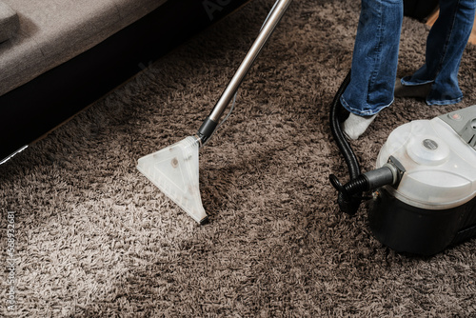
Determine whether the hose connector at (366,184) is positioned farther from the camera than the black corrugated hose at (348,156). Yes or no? no
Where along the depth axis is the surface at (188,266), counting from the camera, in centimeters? 196.4 centimeters
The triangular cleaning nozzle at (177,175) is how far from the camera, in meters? 2.066 meters
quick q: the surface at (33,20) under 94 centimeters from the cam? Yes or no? no
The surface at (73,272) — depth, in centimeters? 194.6 centimeters
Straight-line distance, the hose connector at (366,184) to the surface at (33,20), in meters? 1.060 meters
